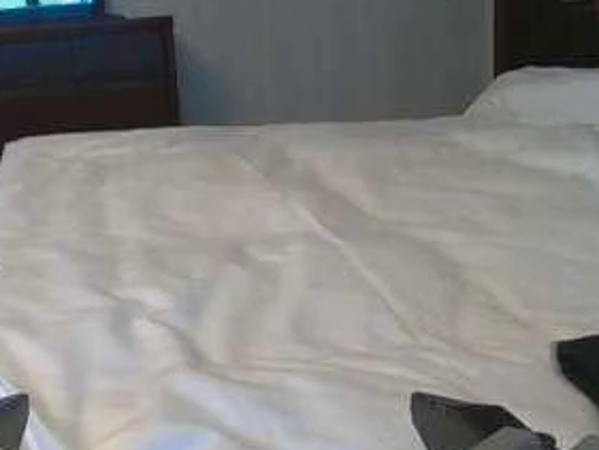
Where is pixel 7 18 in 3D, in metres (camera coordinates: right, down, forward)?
(-1.224, -0.871, 3.400)

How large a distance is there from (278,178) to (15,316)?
0.55 m

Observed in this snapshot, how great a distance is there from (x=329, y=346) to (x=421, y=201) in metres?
0.44

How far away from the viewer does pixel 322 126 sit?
1.71 m

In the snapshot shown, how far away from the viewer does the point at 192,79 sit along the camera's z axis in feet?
12.23

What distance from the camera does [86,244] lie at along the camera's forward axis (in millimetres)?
888

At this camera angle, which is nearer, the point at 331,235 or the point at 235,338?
the point at 235,338

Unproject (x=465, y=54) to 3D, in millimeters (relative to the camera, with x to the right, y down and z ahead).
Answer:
(760, -795, 4064)

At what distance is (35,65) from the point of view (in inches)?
119.75

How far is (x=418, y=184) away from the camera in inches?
43.46

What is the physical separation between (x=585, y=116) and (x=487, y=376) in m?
1.21

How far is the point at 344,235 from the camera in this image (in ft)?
2.85

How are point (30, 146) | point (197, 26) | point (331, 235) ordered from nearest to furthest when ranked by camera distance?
1. point (331, 235)
2. point (30, 146)
3. point (197, 26)

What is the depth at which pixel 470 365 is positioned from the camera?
1.875ft

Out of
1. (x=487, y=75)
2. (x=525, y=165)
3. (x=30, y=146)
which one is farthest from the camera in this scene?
(x=487, y=75)

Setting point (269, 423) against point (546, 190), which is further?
point (546, 190)

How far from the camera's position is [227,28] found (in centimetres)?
372.0

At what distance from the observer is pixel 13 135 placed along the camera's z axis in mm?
3083

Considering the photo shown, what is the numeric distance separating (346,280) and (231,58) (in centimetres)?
315.3

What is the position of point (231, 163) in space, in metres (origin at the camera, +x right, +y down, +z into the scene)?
(-0.105, -0.093, 1.272)

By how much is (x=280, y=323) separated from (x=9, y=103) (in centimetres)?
267.9

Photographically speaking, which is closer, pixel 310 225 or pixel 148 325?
pixel 148 325

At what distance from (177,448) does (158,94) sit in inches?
112.54
